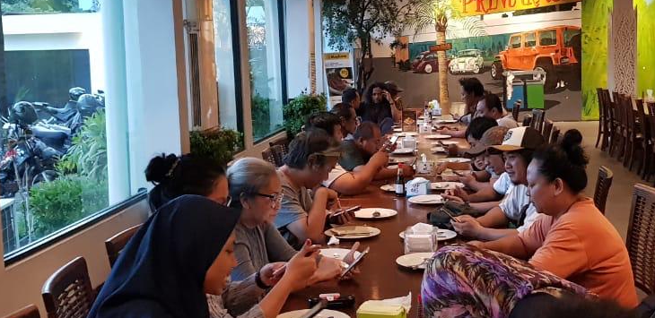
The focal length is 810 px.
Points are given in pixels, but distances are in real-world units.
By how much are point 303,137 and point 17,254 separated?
1619 millimetres

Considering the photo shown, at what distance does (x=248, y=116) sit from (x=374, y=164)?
12.0 ft

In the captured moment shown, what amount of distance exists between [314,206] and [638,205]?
1502 millimetres

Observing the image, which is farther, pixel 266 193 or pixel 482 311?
pixel 266 193

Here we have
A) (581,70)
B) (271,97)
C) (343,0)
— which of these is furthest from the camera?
(581,70)

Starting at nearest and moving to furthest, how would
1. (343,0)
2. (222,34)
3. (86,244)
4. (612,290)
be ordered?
(612,290), (86,244), (222,34), (343,0)

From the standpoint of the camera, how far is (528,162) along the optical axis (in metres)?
3.96

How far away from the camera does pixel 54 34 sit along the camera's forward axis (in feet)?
16.6

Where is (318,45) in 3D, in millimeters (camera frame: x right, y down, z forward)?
(-134, -1858, 13263)

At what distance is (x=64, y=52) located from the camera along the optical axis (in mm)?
5176

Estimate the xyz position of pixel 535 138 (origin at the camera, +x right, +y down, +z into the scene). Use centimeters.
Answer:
(107, -11, 415)

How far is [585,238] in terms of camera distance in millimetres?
2650

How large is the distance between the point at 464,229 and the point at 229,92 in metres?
5.19

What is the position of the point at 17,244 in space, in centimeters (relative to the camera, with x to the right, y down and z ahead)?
(-162, 45, 443)

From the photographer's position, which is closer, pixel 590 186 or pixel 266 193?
pixel 266 193

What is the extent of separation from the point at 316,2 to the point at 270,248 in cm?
949

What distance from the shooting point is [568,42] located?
50.9ft

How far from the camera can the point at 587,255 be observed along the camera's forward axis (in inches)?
104

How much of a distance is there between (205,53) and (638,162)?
599 centimetres

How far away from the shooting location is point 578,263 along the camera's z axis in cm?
263

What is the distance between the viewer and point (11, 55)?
177 inches

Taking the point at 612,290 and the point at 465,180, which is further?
the point at 465,180

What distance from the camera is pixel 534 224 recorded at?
337 cm
